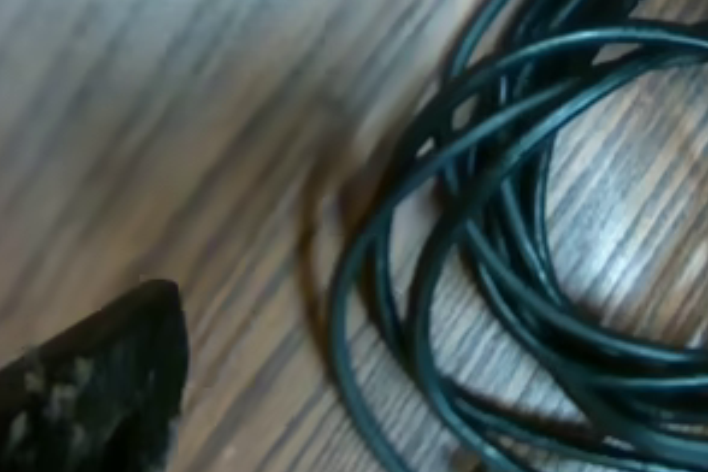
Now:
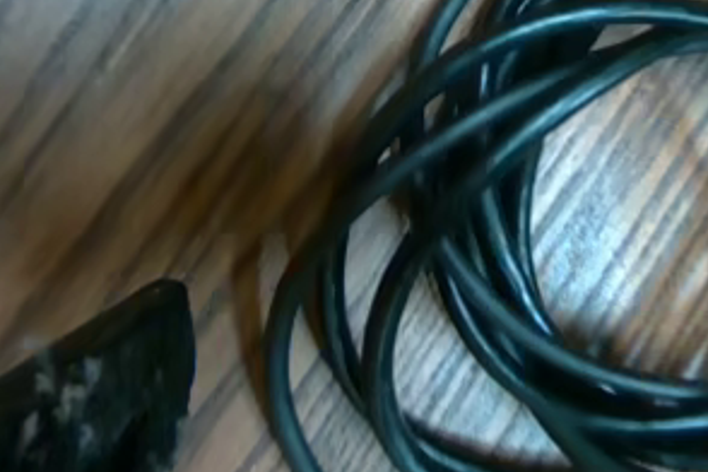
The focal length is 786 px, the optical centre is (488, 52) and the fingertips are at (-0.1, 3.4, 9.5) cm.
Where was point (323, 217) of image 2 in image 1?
[373, 200]
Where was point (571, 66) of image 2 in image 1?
[574, 77]
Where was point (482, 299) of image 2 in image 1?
[504, 276]
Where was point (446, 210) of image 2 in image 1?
[472, 198]
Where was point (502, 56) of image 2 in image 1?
[518, 69]
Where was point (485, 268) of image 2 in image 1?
[506, 249]
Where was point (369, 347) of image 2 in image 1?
[410, 314]
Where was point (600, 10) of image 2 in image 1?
[594, 32]
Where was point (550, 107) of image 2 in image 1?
[555, 111]
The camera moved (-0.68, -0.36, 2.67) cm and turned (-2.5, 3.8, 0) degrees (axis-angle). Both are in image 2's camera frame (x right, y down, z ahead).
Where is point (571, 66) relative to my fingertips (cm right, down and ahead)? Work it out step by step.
Match in image 1: (574, 77)
Lens distortion: small
With the camera's turn undone = (574, 77) rotated by (2.5, -3.8, 0) degrees = (522, 43)
Shift in x = 522 - 571 = -49 px
Pixels from centre = 522 - 488 = 34 px
Depth = (focal length * move right - pixels from centre * move ahead) / shift = (786 * (-0.68) - 34 * 2.67) / (-49) = (-534.48 - 90.78) / (-49) = -625.26 / (-49) = 12.8 cm
Right of the camera = (x - centre x) * depth / focal length = (571 - 488) * 12.8 / 786 = 1.4 cm
Down from the camera = (y - centre y) * depth / focal length = (66 - 52) * 12.8 / 786 = 0.2 cm
Offset = (right, down, depth) - fingertips = (1.4, 0.2, 12.8) - (-0.1, 3.4, 9.5) = (1.5, -3.2, 3.3) cm
Between the fingers? no
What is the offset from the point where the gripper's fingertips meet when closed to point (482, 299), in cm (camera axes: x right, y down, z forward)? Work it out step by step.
Match in image 1: (504, 276)
Lens distortion: small
With the camera's turn undone = (504, 276) rotated by (2.5, -3.8, 0) degrees = (452, 240)
Shift in y = 240 - 299 = -59 px
Pixels from centre = 240 - 52 = 188 px
Depth = (focal length * move down - pixels from centre * move ahead) / shift = (786 * (-0.36) - 188 * 2.67) / (-59) = (-282.96 - 501.96) / (-59) = -784.92 / (-59) = 13.3 cm
Right of the camera = (x - centre x) * depth / focal length = (482 - 488) * 13.3 / 786 = -0.1 cm
Down from the camera = (y - centre y) * depth / focal length = (299 - 52) * 13.3 / 786 = 4.2 cm
Offset = (right, down, depth) - fingertips = (-0.1, 4.2, 13.3) - (-0.1, 3.4, 9.5) = (0.0, 0.8, 3.8) cm
Between the fingers? no
